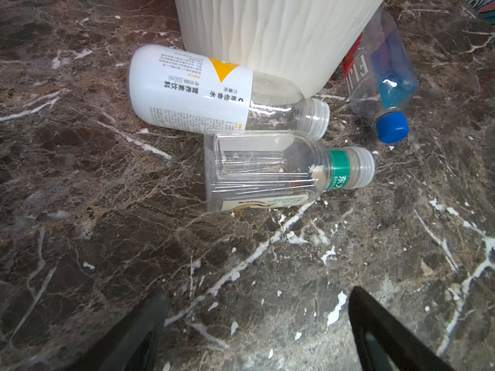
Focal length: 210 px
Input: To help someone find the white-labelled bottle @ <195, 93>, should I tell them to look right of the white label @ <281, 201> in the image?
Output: no
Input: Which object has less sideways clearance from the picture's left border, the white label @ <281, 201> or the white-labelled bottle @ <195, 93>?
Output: the white-labelled bottle
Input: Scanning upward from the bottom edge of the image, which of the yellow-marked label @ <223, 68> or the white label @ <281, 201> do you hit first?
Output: the white label
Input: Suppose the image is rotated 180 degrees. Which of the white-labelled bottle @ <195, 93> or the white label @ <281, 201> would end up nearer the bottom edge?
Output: the white-labelled bottle
